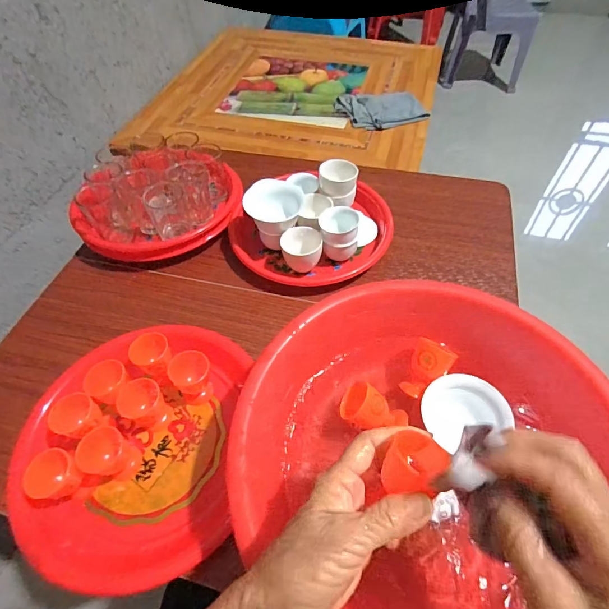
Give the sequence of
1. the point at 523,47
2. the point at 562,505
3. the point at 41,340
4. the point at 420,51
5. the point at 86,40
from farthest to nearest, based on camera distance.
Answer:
the point at 523,47 > the point at 420,51 > the point at 86,40 > the point at 41,340 > the point at 562,505

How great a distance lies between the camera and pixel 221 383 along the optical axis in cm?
43.7

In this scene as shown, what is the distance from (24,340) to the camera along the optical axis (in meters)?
0.501

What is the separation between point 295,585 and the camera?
20.1cm

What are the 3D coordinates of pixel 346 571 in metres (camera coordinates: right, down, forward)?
(0.023, 0.146, 0.204)

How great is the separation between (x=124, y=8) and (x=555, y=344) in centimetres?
101.2

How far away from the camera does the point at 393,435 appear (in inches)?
10.20

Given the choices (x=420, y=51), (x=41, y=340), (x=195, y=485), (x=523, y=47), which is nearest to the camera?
(x=195, y=485)

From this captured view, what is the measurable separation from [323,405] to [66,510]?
0.895 feet

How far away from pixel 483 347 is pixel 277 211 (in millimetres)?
323

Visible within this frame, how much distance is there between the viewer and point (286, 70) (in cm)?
101.1

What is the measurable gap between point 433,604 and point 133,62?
109.3 centimetres

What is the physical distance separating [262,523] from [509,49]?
2.343m

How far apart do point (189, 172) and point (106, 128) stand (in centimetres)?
41.7

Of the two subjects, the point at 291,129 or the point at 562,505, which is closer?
the point at 562,505

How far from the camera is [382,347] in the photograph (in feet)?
1.386

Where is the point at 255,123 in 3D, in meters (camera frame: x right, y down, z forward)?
(-0.111, -0.416, 0.860)

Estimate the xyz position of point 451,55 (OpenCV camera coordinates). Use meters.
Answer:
(0.727, -1.235, 1.856)

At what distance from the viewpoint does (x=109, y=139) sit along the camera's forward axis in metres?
0.844

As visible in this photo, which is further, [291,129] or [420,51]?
[420,51]

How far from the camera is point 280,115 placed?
87.8 centimetres

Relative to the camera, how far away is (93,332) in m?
0.523

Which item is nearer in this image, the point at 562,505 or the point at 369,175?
the point at 562,505
